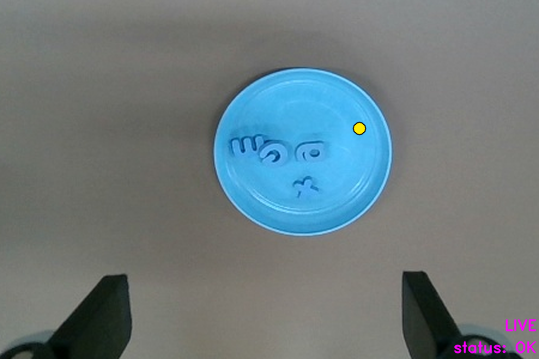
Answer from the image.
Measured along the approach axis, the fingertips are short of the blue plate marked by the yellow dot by 365mm.
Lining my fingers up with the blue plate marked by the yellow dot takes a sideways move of 87mm right.
